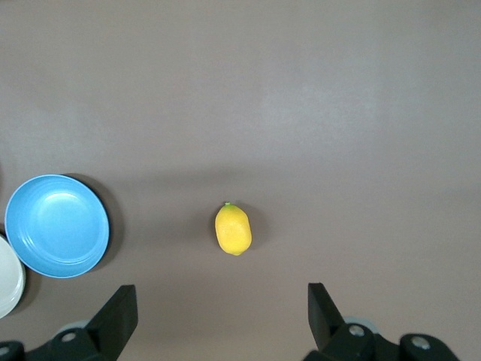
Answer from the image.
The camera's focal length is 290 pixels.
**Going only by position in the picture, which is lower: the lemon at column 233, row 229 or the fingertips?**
In the picture, the fingertips appear lower than the lemon at column 233, row 229.

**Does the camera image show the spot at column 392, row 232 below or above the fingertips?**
The spot at column 392, row 232 appears above the fingertips in the camera image.

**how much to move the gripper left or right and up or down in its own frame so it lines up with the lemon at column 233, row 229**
Shift 1 millimetre left and 56 millimetres down.

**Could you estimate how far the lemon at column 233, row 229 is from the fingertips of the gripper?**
Distance is 322 millimetres.

